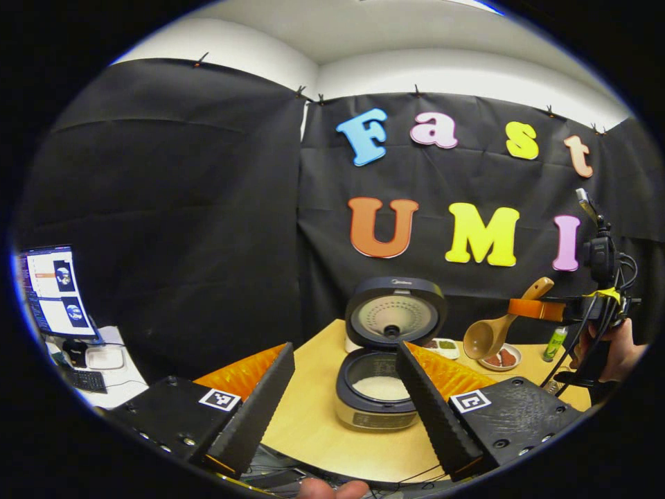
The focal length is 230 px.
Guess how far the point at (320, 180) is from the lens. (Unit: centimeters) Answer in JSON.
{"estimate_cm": 102.9}
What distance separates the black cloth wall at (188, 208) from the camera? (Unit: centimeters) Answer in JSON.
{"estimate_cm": 66.8}
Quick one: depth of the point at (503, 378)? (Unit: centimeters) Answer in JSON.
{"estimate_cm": 40.4}
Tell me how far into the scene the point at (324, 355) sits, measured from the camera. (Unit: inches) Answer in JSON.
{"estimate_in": 26.0}
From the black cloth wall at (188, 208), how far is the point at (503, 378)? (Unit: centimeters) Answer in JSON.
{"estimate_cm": 123.3}
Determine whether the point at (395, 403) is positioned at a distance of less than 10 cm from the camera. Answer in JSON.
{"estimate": false}
